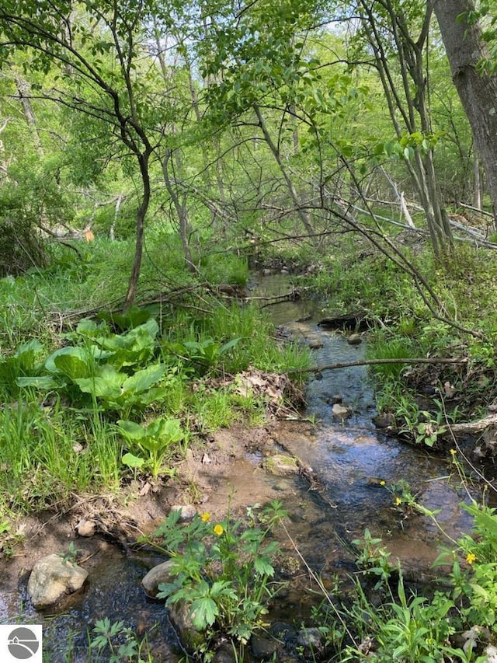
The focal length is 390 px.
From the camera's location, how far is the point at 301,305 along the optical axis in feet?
22.5

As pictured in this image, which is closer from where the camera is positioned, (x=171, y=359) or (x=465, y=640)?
(x=465, y=640)

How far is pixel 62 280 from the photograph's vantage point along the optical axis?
5.71m

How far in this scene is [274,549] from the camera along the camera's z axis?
1657mm

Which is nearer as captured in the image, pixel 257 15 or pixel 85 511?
pixel 85 511

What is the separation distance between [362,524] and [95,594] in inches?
56.9

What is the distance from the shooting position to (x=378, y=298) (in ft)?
18.1

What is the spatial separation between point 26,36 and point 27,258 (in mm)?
4366

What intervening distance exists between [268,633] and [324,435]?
167 cm

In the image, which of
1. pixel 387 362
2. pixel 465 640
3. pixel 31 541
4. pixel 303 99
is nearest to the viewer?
pixel 465 640

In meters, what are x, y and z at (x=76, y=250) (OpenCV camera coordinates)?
(-3.31, -1.55, 7.42)

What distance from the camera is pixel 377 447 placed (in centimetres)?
295

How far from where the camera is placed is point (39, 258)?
6875 millimetres

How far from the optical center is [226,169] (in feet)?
18.4

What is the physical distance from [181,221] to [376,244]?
11.6 feet

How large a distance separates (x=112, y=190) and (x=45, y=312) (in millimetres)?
6801

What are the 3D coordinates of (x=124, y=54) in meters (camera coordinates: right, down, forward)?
(-1.06, -2.38, 3.31)

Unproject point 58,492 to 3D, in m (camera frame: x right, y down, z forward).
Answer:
(-1.13, 0.96, 2.30)

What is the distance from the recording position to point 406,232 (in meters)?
7.05

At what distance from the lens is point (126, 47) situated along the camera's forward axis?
3.54 meters

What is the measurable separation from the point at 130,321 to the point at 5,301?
160cm

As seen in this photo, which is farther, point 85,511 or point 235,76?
point 235,76

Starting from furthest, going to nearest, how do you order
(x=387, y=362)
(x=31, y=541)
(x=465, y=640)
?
(x=387, y=362) → (x=31, y=541) → (x=465, y=640)
